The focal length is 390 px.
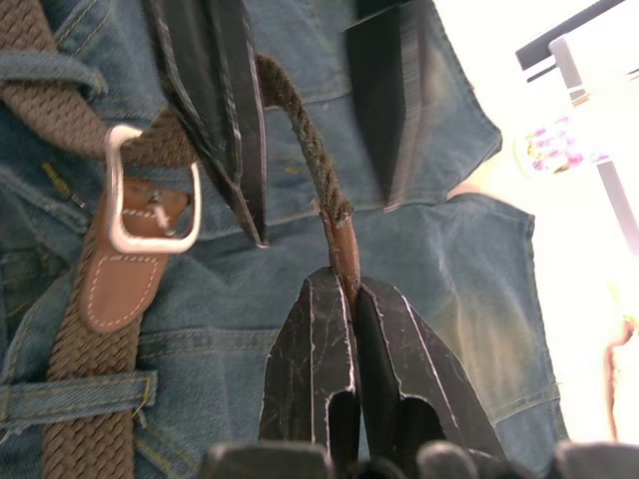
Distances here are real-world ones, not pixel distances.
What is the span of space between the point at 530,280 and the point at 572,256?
0.454 feet

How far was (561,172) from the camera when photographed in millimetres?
467

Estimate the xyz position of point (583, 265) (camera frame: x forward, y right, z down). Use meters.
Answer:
(0.532, 0.361, 0.037)

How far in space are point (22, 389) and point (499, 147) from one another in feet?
1.521

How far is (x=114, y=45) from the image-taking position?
189 millimetres

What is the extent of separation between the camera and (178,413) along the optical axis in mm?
177

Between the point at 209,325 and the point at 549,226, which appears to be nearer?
the point at 209,325

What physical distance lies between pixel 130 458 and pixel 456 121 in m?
0.389

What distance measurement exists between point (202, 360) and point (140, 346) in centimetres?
3.1

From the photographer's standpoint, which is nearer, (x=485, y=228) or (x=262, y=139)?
(x=262, y=139)

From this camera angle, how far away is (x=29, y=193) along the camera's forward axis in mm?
157

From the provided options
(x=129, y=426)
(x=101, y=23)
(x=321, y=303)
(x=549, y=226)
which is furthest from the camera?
(x=549, y=226)

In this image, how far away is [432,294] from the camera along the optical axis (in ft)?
0.992

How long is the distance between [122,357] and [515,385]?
13.64 inches

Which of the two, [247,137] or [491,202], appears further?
[491,202]

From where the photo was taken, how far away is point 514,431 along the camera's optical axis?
346 mm

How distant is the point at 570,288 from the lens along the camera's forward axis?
49.0cm

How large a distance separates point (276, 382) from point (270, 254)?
16.7 cm

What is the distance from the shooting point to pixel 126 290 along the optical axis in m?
0.150

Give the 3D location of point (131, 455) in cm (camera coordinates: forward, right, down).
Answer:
(15.3, -7.4, 8.5)

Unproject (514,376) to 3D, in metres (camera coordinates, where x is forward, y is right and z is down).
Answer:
(0.367, 0.184, 0.129)

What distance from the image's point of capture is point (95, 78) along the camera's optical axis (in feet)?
0.571

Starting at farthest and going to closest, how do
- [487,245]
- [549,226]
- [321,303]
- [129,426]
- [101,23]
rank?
[549,226], [487,245], [101,23], [129,426], [321,303]
